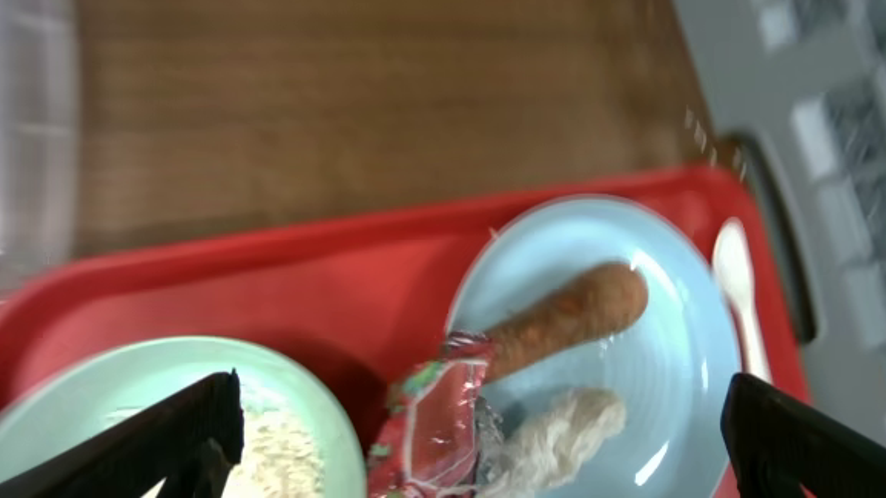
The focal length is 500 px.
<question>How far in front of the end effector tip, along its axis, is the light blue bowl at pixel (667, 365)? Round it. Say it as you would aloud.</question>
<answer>sixteen centimetres</answer>
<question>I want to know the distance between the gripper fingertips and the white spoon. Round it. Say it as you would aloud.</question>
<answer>twenty-eight centimetres</answer>
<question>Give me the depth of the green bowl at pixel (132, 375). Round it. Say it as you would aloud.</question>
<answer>eighteen centimetres</answer>
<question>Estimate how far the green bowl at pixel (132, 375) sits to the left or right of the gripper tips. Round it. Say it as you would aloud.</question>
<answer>left thirteen centimetres</answer>
